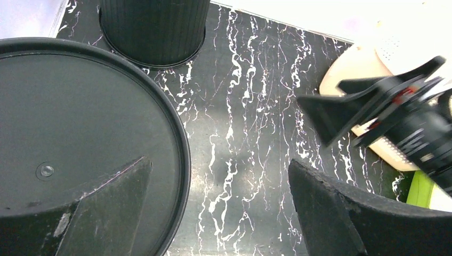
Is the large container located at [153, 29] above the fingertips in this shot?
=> Yes.
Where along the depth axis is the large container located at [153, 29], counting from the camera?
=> I'd estimate 41.1 cm.
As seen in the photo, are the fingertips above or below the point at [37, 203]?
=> In the photo, the fingertips are above the point at [37, 203].
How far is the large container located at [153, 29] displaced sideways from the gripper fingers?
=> Maybe 12.3 cm to the left.
